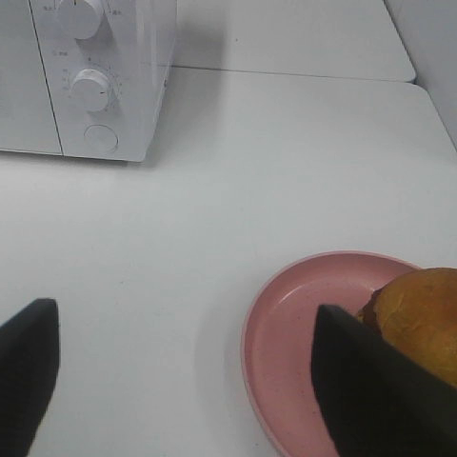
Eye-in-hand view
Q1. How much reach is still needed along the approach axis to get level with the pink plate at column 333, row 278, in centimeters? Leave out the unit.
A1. 27.4

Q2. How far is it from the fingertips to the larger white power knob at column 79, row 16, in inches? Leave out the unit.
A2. 14.3

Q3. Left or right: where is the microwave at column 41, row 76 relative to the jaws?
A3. left

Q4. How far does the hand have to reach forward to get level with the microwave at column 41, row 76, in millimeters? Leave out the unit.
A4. 385

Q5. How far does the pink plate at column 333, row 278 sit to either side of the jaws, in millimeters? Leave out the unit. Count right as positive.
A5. 126

